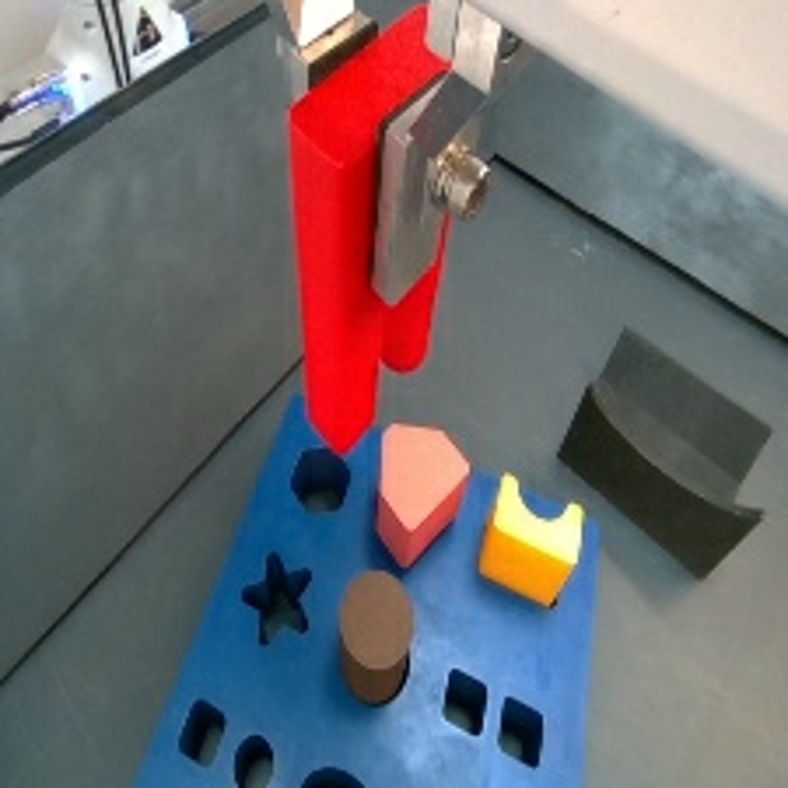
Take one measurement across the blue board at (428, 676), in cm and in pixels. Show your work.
Real size: about 22.4 cm
Edge pixels: (220, 592), (583, 740)
Apparent size = sqrt((583 - 220)^2 + (740 - 592)^2) = 392 px
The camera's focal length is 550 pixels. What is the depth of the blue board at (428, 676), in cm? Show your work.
Distance = focal length * real size / apparent size = 550 * 22.4 / 392 = 31.4 cm
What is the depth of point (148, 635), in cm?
38.8
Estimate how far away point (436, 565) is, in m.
0.359
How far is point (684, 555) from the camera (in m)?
0.403
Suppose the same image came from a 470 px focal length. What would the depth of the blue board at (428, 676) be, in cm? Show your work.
Distance = focal length * real size / apparent size = 470 * 22.4 / 392 = 26.9 cm
